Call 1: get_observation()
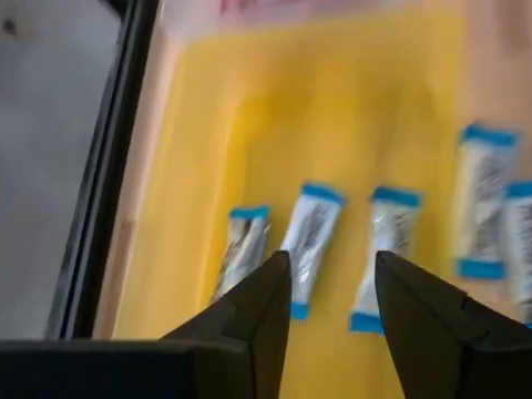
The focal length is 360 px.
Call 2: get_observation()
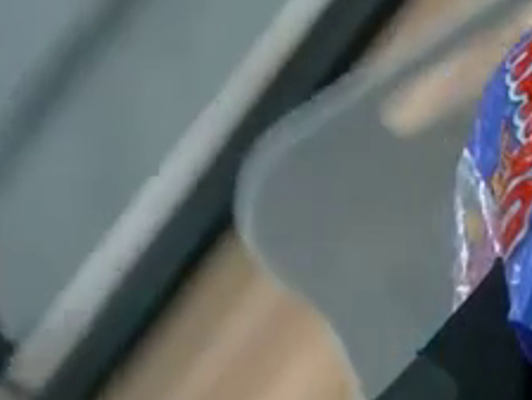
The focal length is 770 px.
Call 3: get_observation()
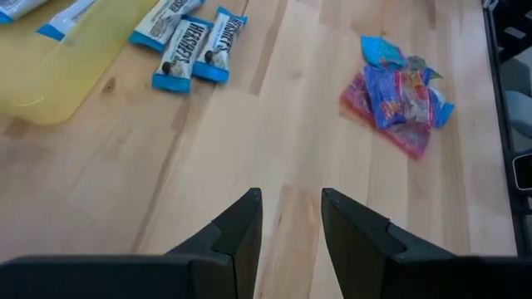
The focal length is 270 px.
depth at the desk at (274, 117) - 26.8 centimetres.
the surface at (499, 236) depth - 29.2 centimetres.
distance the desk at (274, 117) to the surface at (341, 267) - 19.6 centimetres.
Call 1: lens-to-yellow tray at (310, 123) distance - 27.8 centimetres.
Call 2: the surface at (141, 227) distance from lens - 31.5 centimetres.
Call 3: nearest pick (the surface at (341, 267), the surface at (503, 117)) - The surface at (341, 267).
